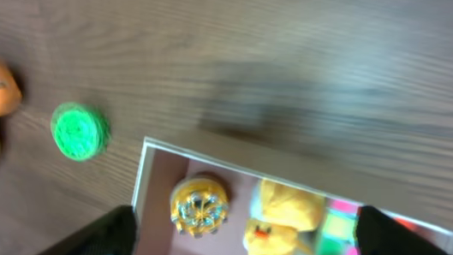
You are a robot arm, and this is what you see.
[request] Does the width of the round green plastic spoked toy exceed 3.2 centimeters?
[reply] Yes.
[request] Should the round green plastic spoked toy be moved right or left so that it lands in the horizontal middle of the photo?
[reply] right
